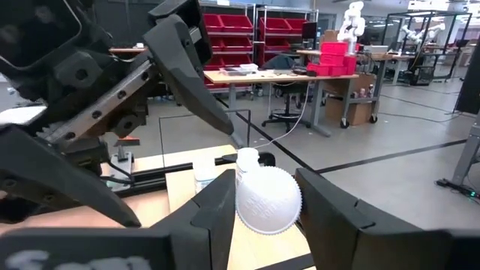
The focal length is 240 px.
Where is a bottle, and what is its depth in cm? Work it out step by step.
Position in the image: (205, 175)
Edge pixels: (194, 175), (216, 172)
Size in pixels = sqrt((216 - 194)**2 + (175 - 172)**2) = 22 px
True size ~ 3.8 cm
Distance = focal length * true size / size in pixels = 240 * 3.8 / 22 = 41.5 cm
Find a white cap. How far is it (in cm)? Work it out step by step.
Position in the image: (268, 196)
Edge pixels: (268, 166), (268, 234)
Size in pixels = 234 - 166 = 68 px
True size ~ 2.6 cm
Distance = focal length * true size / size in pixels = 240 * 2.6 / 68 = 9.2 cm
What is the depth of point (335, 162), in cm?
245.6
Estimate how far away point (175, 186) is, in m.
0.501
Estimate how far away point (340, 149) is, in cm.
273.8
